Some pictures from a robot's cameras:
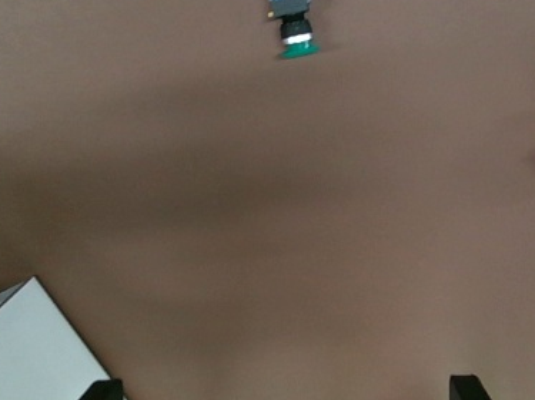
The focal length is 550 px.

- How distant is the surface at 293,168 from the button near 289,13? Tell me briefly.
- It comes to 16cm.
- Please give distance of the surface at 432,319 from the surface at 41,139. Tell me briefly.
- Looks like 47cm.
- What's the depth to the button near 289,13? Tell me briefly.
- Its depth is about 49cm.
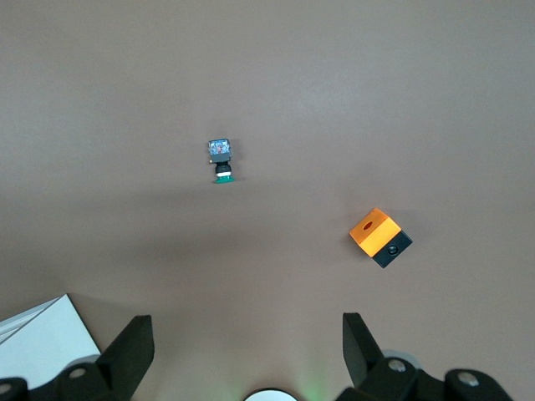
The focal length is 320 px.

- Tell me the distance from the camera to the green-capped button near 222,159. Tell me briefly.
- Estimated at 58cm.
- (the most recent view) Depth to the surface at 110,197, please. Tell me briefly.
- The camera is 62cm from the surface at 110,197.
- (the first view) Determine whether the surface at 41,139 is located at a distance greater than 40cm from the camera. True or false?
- True
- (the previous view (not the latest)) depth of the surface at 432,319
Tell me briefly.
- That's 62cm.
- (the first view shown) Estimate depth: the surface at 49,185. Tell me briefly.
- Estimated at 63cm.
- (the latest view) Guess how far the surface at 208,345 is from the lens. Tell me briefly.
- I'd estimate 69cm.
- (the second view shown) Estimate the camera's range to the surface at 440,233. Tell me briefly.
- Estimated at 63cm.
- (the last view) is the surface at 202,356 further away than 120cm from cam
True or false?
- False
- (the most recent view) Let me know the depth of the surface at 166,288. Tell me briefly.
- Roughly 66cm from the viewpoint.
